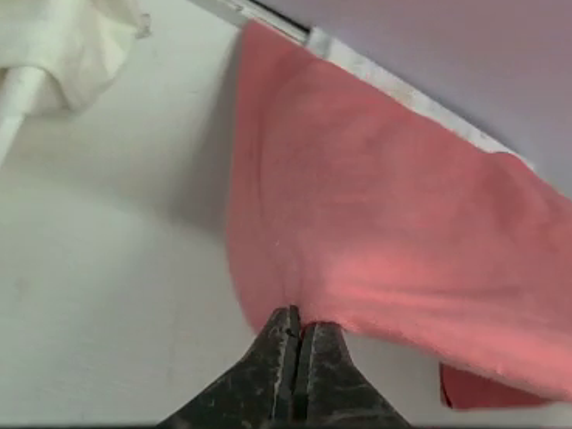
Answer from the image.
Q1. Quick one: point (138, 333) or point (561, 48), which is farther out from the camera?
A1. That would be point (561, 48).

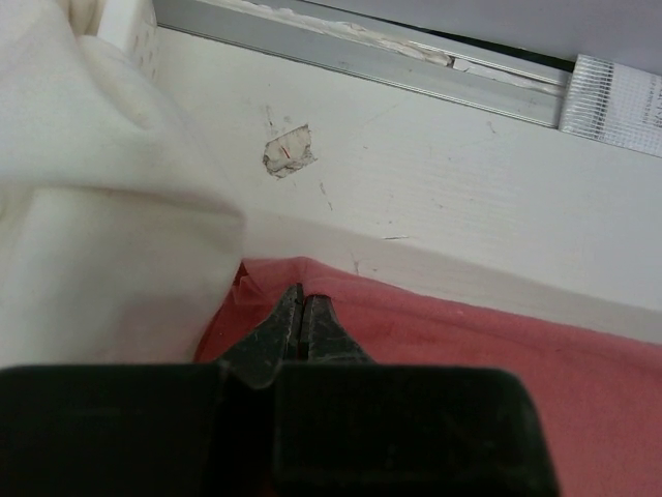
Q2. Quick one: point (604, 66) or point (381, 475), which is farther out from the camera?
A2. That would be point (604, 66).

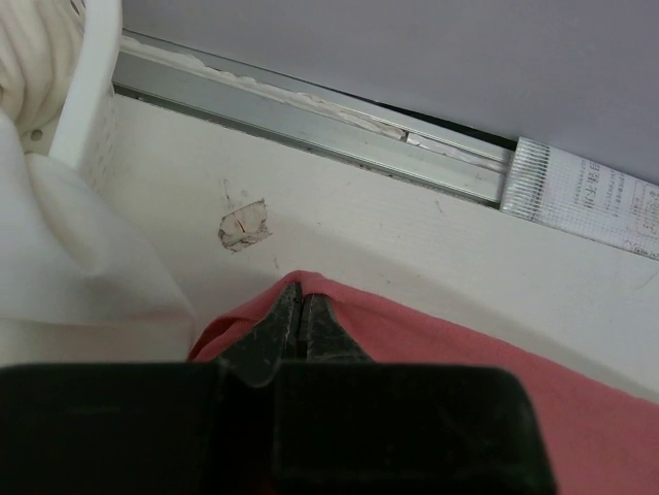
Q3. Quick one: point (498, 62) or point (180, 94), which is farther out from the camera?
A3. That would be point (180, 94).

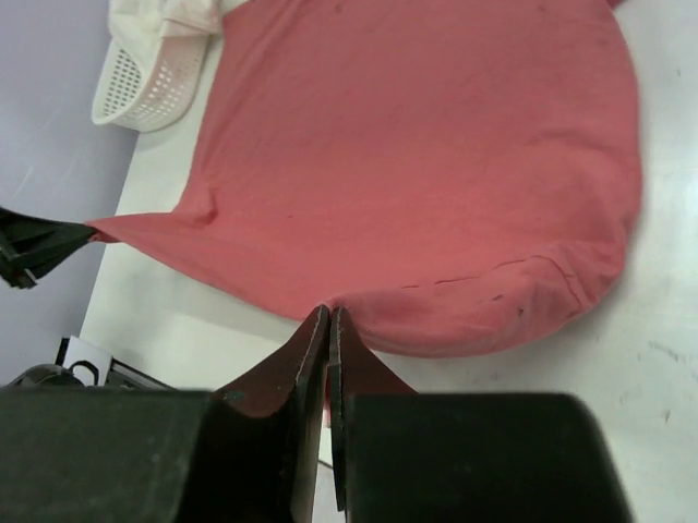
Q4. Quick one: point (552, 107) or point (154, 159), which is farther out from the camera?
A4. That would be point (154, 159).

